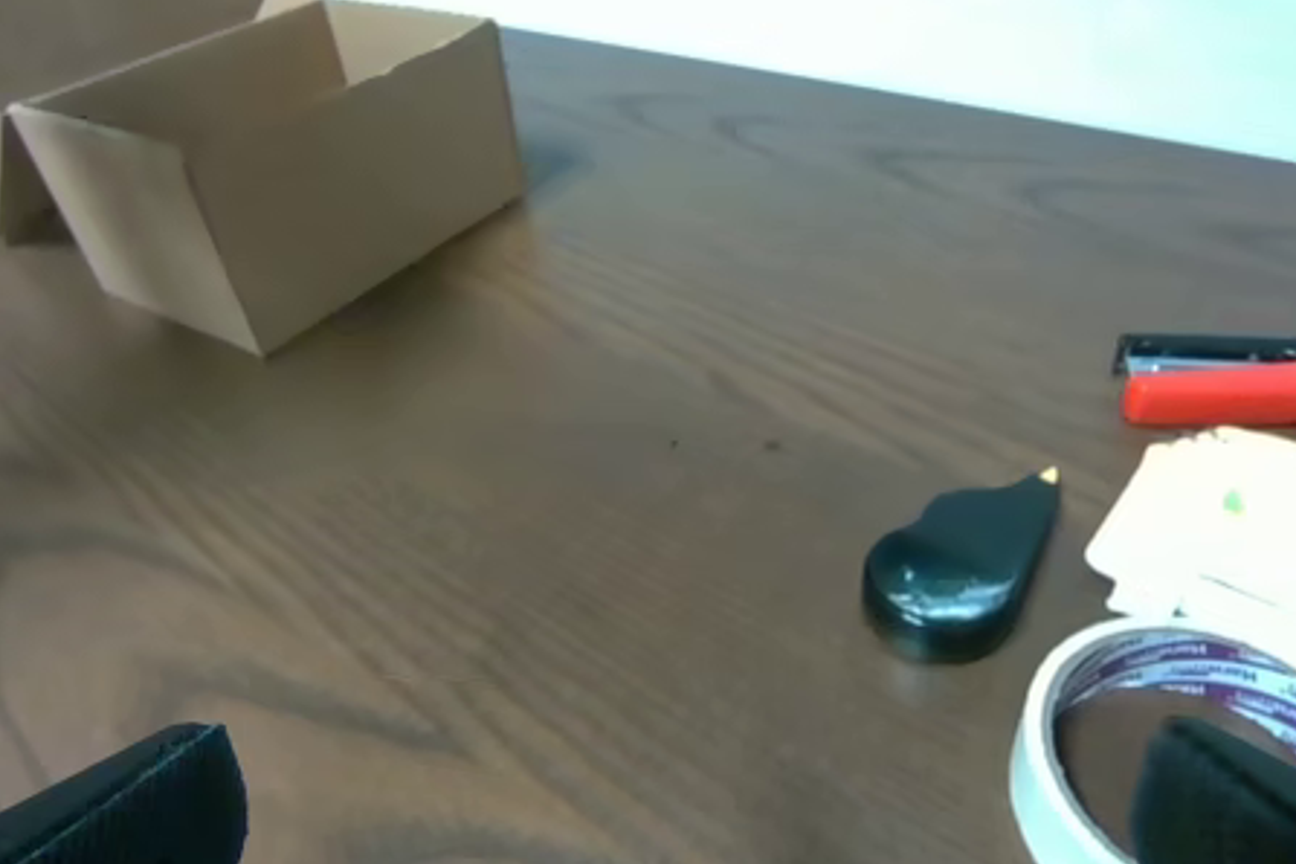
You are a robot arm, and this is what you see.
distant one of the white tape roll at (1132, 653), the box at (273, 160) ... The box.
the box at (273, 160) width estimate ... 0.235 meters.
